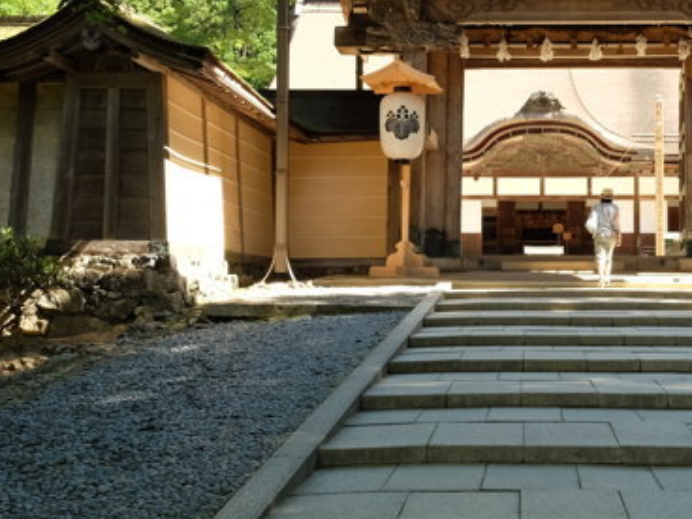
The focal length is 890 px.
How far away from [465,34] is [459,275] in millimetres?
3682

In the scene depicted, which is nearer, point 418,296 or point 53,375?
point 53,375

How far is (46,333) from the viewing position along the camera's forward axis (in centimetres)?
1139

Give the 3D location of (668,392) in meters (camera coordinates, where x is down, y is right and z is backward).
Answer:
(0.89, 2.20, -5.83)

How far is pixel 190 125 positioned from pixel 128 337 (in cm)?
395

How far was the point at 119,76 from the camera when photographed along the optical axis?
39.8 ft

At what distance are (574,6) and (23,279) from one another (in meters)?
7.85

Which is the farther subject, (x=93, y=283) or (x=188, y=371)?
(x=93, y=283)

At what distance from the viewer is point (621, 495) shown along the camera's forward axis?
406 centimetres

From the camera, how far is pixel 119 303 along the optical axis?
452 inches

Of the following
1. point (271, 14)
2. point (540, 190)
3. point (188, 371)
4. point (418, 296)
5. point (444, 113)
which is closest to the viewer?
point (188, 371)

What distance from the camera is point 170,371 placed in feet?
24.4

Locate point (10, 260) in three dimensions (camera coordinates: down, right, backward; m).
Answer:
(-0.04, -3.24, -9.54)

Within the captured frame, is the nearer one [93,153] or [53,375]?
[53,375]

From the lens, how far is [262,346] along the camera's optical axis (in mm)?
8187

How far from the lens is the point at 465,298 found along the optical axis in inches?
397

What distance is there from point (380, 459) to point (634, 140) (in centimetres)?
1431

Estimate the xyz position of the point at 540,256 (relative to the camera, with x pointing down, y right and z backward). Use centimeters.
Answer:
(-8, 389, -1719)

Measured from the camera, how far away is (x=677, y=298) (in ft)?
30.9

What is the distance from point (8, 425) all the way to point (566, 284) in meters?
6.70

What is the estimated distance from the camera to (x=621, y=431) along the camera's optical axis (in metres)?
4.97

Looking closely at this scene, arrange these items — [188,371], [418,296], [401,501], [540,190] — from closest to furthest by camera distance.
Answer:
[401,501], [188,371], [418,296], [540,190]

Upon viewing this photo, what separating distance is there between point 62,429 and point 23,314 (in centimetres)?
549
